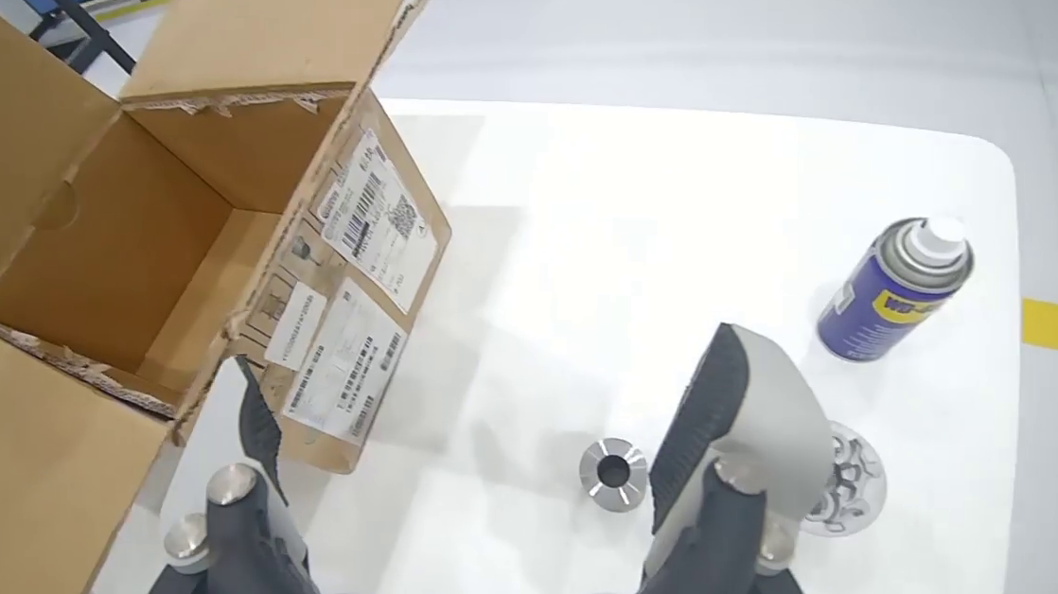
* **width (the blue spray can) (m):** 0.05
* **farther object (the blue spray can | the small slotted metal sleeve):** small slotted metal sleeve
